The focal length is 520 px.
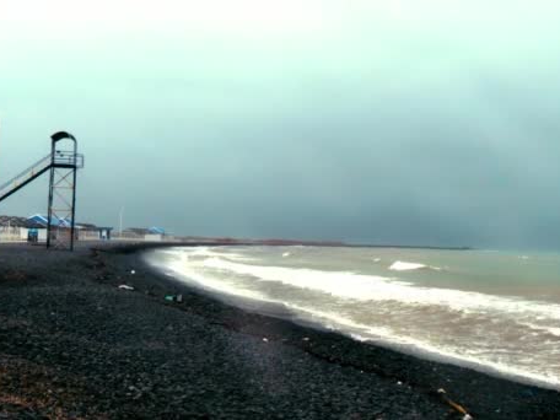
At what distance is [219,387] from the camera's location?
7.35 metres

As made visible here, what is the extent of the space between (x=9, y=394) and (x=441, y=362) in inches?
328

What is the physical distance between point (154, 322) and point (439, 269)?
45.2 m

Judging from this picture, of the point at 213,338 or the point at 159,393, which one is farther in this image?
the point at 213,338

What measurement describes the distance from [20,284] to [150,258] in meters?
34.4

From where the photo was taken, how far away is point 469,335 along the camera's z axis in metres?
14.6

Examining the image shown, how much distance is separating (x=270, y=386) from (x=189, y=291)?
14.9 meters

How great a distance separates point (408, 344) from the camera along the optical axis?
42.4 feet

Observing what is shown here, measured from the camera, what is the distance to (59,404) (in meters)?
5.42

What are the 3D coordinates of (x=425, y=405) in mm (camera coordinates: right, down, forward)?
(2116, 2849, 7551)

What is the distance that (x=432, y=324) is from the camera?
16.3m

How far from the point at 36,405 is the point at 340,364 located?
6033mm

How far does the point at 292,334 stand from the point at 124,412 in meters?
7.68

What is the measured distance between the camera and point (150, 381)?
7180 millimetres

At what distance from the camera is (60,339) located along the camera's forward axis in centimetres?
892

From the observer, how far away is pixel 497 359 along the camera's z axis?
38.7 feet

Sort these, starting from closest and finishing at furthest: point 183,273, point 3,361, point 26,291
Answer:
point 3,361 → point 26,291 → point 183,273

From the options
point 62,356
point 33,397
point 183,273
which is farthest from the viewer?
point 183,273

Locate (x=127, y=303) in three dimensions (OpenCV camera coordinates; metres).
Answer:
(-4.30, 2.65, 14.66)

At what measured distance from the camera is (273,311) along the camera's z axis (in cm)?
1780

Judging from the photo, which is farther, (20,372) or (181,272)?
(181,272)

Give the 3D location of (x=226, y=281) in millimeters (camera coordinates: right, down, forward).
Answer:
(-3020, 4077, 29467)

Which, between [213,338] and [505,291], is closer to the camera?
[213,338]
